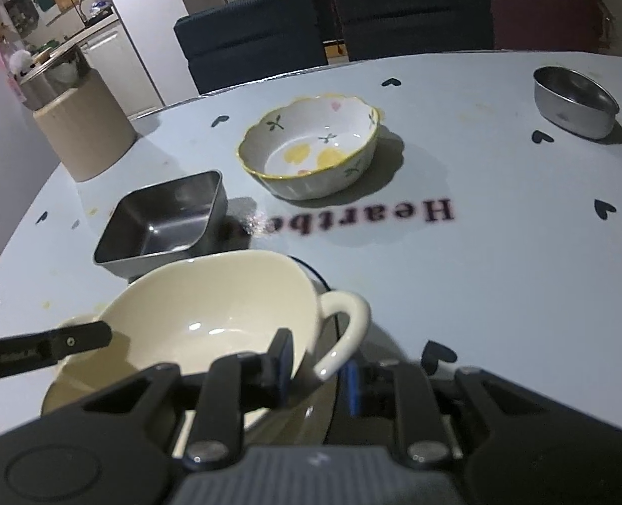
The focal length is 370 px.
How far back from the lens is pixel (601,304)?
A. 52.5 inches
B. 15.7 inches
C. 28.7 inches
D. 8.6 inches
D
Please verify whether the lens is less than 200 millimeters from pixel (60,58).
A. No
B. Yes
A
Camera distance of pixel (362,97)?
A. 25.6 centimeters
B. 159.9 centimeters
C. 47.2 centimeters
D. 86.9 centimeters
C
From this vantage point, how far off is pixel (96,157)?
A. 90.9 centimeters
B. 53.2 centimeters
B
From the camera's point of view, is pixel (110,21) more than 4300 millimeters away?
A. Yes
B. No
B
